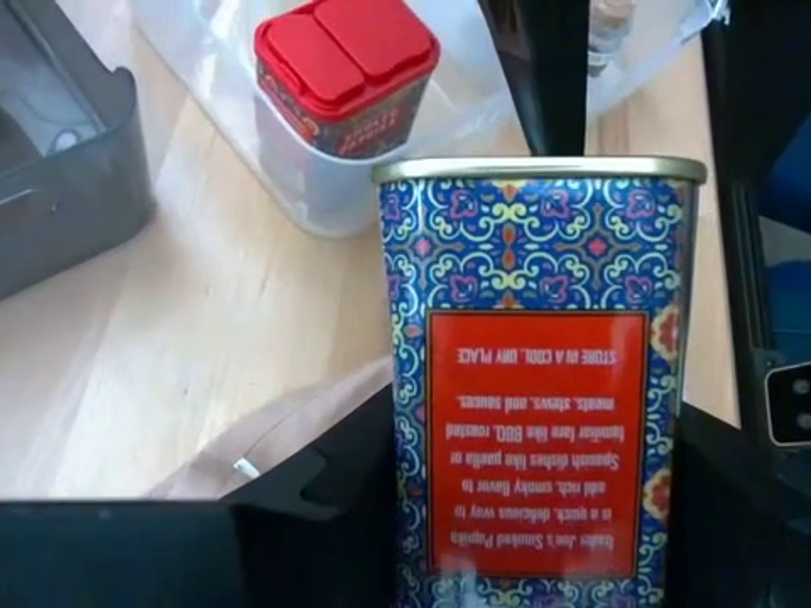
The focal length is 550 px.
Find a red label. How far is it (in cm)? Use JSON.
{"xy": [538, 372], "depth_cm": 7.1}
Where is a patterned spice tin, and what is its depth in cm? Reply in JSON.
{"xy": [538, 245], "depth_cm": 7.0}
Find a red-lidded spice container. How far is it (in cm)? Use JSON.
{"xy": [345, 51], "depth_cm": 21.6}
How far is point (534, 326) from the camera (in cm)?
7.1
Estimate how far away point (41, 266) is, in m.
0.209
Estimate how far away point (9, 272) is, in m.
0.199
